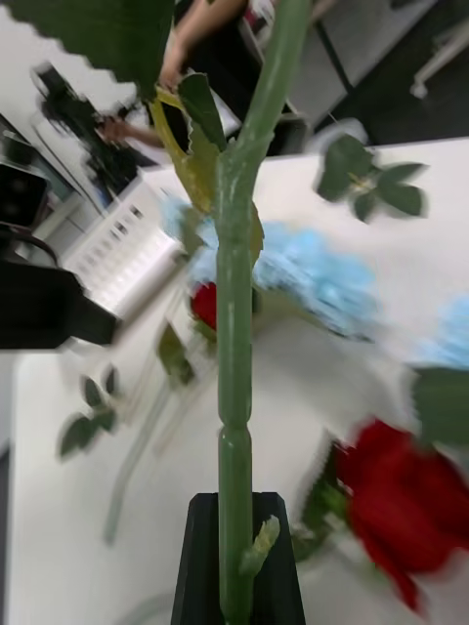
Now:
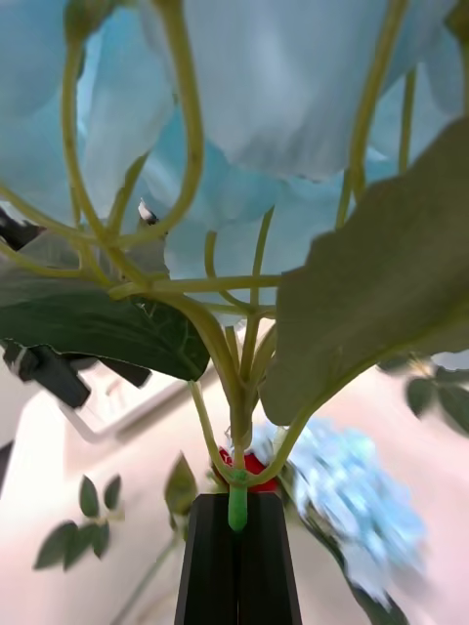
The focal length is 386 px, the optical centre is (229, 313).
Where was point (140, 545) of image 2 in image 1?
[145, 408]
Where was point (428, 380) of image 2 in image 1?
[370, 192]
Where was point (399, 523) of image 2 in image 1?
[352, 279]
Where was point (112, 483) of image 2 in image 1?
[110, 378]
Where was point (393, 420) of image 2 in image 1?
[344, 232]
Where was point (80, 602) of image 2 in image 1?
[104, 464]
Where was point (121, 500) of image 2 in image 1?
[121, 386]
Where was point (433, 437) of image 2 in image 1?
[380, 229]
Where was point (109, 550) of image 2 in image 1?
[120, 422]
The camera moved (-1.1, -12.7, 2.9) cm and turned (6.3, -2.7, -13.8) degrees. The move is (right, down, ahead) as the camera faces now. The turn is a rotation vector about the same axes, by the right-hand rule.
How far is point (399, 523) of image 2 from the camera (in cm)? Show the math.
In image 1: (352, 279)
Lens distortion: small
Corrected for the turn = (352, 279) rotated by (-6.3, 2.7, 13.8) degrees = (372, 354)
Disparity in y = 354 - 523 = -169 px
Pixels from centre = 354 - 313 = 41 px
Depth = (focal length * move down - pixels from centre * move ahead) / disparity = (386 * (-12.7) - 41 * 2.9) / (-169) = (-4902.2 - 118.9) / (-169) = -5021.1 / (-169) = 29.7 cm
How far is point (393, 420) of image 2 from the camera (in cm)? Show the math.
In image 1: (344, 232)
Lens distortion: small
Corrected for the turn = (344, 232) rotated by (-6.3, 2.7, 13.8) degrees = (373, 306)
Disparity in y = 306 - 420 = -114 px
Pixels from centre = 306 - 313 = -7 px
Depth = (focal length * move down - pixels from centre * move ahead) / disparity = (386 * (-12.7) - (-7) * 2.9) / (-114) = (-4902.2 - (-20.3)) / (-114) = -4881.9 / (-114) = 42.8 cm
